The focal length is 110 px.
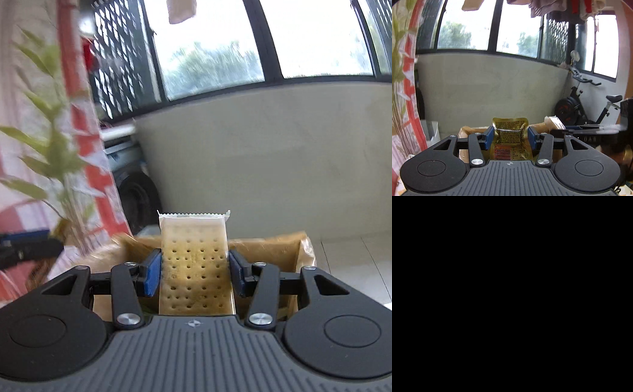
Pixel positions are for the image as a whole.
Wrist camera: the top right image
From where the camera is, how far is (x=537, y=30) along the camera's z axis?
4.862 ft

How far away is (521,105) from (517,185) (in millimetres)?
1579

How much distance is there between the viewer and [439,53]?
99.8 cm

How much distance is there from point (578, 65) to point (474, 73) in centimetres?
179.2

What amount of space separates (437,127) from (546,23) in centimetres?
214.9

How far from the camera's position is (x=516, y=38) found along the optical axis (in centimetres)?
141.6

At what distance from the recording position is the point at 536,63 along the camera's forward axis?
4.907 ft

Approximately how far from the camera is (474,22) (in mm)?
1125

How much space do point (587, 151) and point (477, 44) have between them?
1.491m

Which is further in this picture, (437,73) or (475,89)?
(475,89)

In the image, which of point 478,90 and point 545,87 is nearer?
point 478,90

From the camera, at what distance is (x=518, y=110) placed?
5.297 feet

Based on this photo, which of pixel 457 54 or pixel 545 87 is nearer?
pixel 457 54

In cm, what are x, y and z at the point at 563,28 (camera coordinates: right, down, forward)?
(107.1, -145.7, 170.8)

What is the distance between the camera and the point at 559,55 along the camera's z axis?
5.999 ft

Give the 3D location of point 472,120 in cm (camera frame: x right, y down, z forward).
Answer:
(-47.5, 22.7, 137.9)

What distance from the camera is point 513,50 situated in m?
1.465
